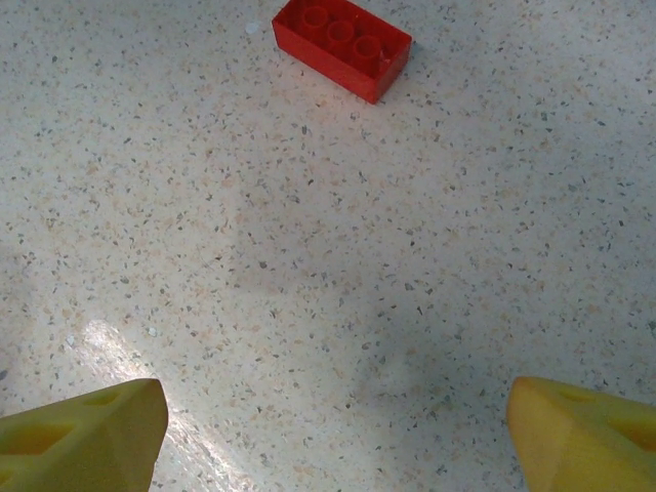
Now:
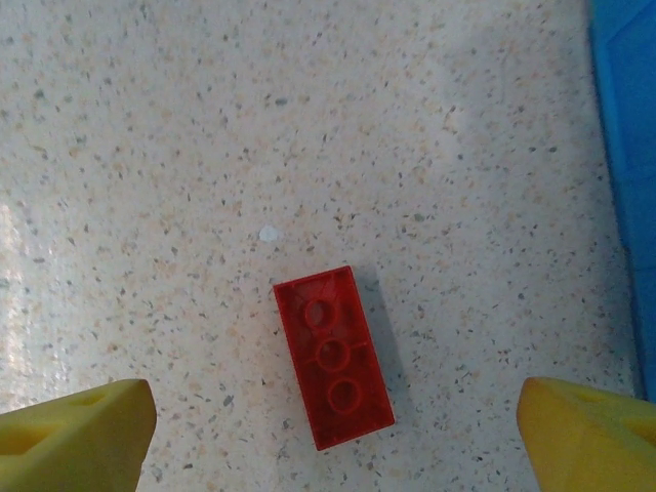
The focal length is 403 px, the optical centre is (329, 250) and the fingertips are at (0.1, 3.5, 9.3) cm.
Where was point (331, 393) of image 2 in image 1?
[356, 50]
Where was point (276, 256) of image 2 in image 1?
[267, 35]
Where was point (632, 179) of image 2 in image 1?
out of view
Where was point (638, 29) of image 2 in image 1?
out of view
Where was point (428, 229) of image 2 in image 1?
out of view
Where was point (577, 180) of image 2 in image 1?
out of view
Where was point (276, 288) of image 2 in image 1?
[276, 21]
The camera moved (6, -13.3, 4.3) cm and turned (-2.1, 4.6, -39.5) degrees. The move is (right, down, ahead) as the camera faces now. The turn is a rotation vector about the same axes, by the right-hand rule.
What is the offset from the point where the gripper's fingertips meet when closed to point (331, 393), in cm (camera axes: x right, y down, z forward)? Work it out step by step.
In image 1: (356, 50)
Lens distortion: small
Without the rotation = (356, 50) rotated by (2.1, -4.6, 39.5) degrees = (452, 88)
Disparity in y = 88 - 393 = -305 px
Pixels from centre = 88 - 250 = -162 px
Depth = (focal length * move down - pixels from centre * move ahead) / disparity = (403 * (-13.3) - (-162) * 4.3) / (-305) = (-5359.9 - (-696.6)) / (-305) = -4663.3 / (-305) = 15.3 cm
Right of the camera = (x - centre x) * depth / focal length = (331 - 329) * 15.3 / 403 = 0.1 cm
Down from the camera = (y - centre y) * depth / focal length = (393 - 250) * 15.3 / 403 = 5.4 cm
Offset = (right, down, depth) - fingertips = (0.1, 5.4, 15.3) - (0.1, 3.5, 9.3) = (0.0, 1.9, 6.0) cm
Between the fingers? no
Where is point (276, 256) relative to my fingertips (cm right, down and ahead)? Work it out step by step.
In image 1: (267, 35)
Lens distortion: small
Without the rotation = (267, 35) rotated by (2.1, -4.6, 39.5) degrees = (395, 16)
Disparity in y = 16 - 256 = -240 px
Pixels from centre = 16 - 250 = -234 px
Depth = (focal length * move down - pixels from centre * move ahead) / disparity = (403 * (-13.3) - (-234) * 4.3) / (-240) = (-5359.9 - (-1006.2)) / (-240) = -4353.7 / (-240) = 18.1 cm
Right of the camera = (x - centre x) * depth / focal length = (276 - 329) * 18.1 / 403 = -2.4 cm
Down from the camera = (y - centre y) * depth / focal length = (256 - 250) * 18.1 / 403 = 0.3 cm
Offset = (right, down, depth) - fingertips = (-2.4, 0.3, 18.1) - (0.1, 3.5, 9.3) = (-2.5, -3.2, 8.8) cm
Between the fingers? no
